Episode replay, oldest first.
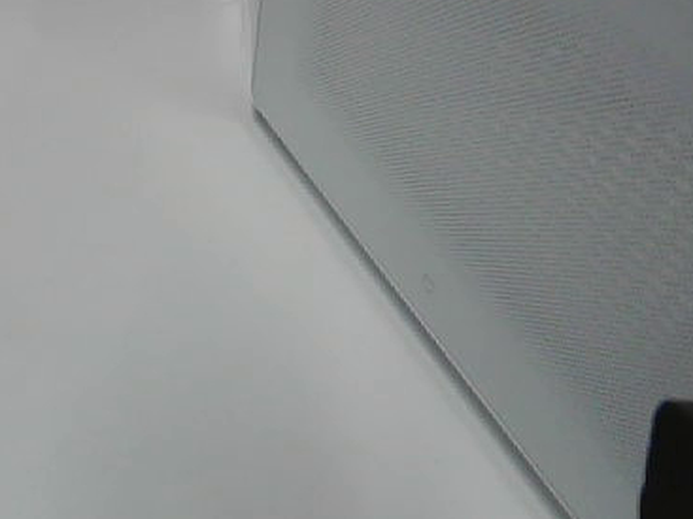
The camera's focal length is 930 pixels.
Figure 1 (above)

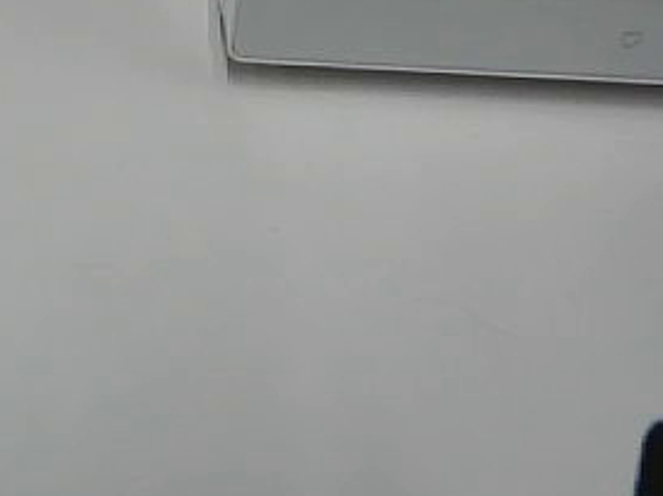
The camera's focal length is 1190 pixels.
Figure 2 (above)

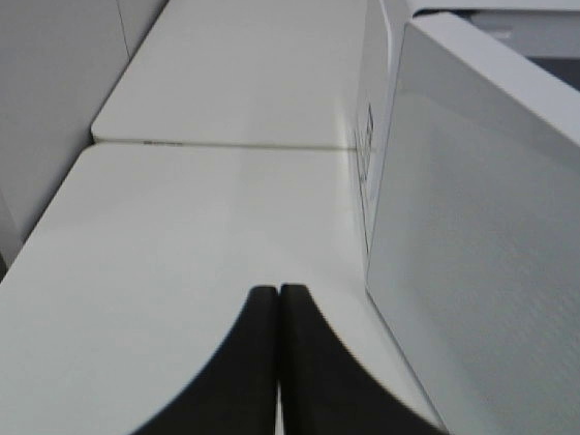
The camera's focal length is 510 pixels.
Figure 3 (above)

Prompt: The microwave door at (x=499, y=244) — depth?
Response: Approximately 10.5 inches.

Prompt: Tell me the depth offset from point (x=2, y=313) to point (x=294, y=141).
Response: 7.6 inches more distance.

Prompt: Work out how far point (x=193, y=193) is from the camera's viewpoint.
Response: I'd estimate 22.4 inches.

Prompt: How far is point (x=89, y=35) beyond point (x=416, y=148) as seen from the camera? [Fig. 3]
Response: Close to 13.1 inches.

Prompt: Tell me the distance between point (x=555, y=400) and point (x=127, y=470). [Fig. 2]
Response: I get 6.1 inches.

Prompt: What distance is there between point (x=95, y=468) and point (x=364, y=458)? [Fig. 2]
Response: My estimate is 3.6 inches.

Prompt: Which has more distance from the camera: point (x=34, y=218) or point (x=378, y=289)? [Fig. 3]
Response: Point (x=34, y=218) lies farther out.

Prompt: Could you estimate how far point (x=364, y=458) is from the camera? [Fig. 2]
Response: Its depth is about 16.4 inches.

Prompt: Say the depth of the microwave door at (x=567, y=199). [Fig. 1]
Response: Somewhere near 12.9 inches.

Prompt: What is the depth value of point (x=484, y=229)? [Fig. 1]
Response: Its depth is about 14.7 inches.

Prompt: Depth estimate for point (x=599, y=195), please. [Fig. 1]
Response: Approximately 12.3 inches.

